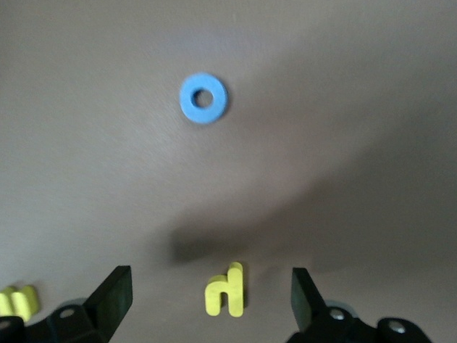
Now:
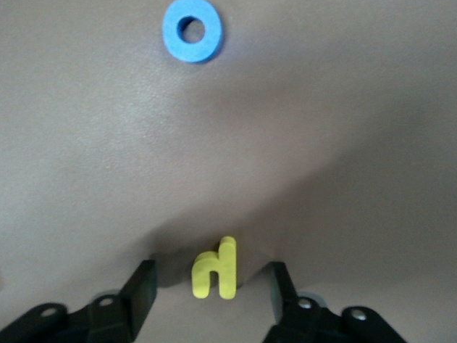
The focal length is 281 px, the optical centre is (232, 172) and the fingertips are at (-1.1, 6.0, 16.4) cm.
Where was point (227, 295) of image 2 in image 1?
[235, 313]
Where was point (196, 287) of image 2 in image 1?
[209, 306]
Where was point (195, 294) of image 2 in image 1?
[208, 312]
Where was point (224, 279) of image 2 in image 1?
[232, 299]
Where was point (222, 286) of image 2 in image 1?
[231, 305]
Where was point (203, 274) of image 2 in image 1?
[214, 294]
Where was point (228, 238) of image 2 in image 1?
[236, 263]
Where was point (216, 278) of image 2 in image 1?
[225, 298]
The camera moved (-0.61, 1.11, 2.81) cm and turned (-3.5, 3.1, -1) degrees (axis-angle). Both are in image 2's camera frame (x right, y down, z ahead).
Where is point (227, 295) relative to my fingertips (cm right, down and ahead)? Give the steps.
Same point in image 1: (235, 313)
Lens distortion: small
Corrected for the turn = (235, 313) rotated by (3.5, -3.1, 1) degrees = (218, 292)
Shift in x = 218 - 227 = -9 px, too small to triangulate
Depth ≈ 14.7 cm
Right of the camera = (x - centre x) * depth / focal length = (227 - 232) * 14.7 / 281 = -0.3 cm
Down from the camera = (y - centre y) * depth / focal length = (295 - 172) * 14.7 / 281 = 6.4 cm
From the fingertips = (right, down, depth) - fingertips = (-0.3, 6.4, 14.7) - (-1.1, 6.0, 16.4) = (0.8, 0.4, -1.7) cm
Would the fingertips close on that exact spot? yes
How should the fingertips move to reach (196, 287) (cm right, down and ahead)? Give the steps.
Same point in image 1: (209, 306)
Lens distortion: small
Corrected for the turn = (209, 306) rotated by (3.5, -3.1, 1) degrees = (192, 286)
Shift in x = 192 - 196 = -4 px, too small to triangulate
Depth ≈ 14.7 cm
Right of the camera = (x - centre x) * depth / focal length = (196 - 232) * 14.7 / 281 = -1.9 cm
Down from the camera = (y - centre y) * depth / focal length = (287 - 172) * 14.7 / 281 = 6.0 cm
From the fingertips = (right, down, depth) - fingertips = (-1.9, 6.0, 14.7) - (-1.1, 6.0, 16.4) = (-0.8, 0.0, -1.7) cm
Would the fingertips close on that exact spot? yes
